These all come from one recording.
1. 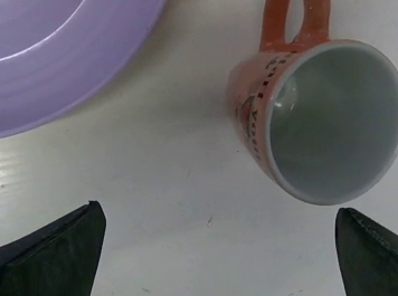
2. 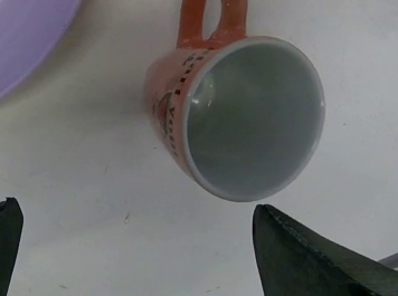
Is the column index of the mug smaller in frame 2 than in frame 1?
yes
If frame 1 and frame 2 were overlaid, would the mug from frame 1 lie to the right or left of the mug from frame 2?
right
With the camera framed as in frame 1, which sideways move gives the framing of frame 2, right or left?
right
